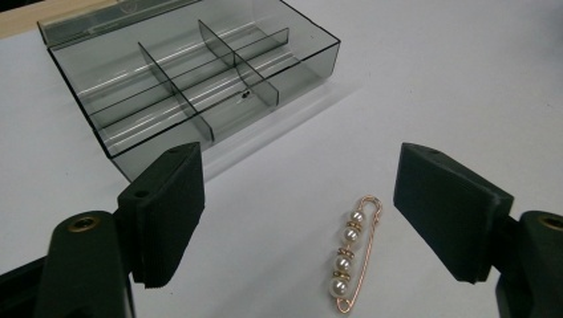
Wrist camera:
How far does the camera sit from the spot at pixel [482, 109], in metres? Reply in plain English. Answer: In this image, the depth of the spot at pixel [482, 109] is roughly 0.247 meters.
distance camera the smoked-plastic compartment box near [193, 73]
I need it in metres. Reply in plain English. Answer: The distance from the camera to the smoked-plastic compartment box near [193, 73] comes out to 0.257 meters.
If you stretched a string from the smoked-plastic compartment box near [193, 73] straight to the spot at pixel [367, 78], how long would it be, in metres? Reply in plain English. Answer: The smoked-plastic compartment box near [193, 73] and the spot at pixel [367, 78] are 0.157 meters apart.
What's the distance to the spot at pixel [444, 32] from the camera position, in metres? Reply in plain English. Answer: In this image, the depth of the spot at pixel [444, 32] is roughly 0.306 meters.
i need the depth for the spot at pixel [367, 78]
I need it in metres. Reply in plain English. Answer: The spot at pixel [367, 78] sits 0.261 meters from the camera.
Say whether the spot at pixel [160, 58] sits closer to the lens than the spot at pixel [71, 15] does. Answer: yes
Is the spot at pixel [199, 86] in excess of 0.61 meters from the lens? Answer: no
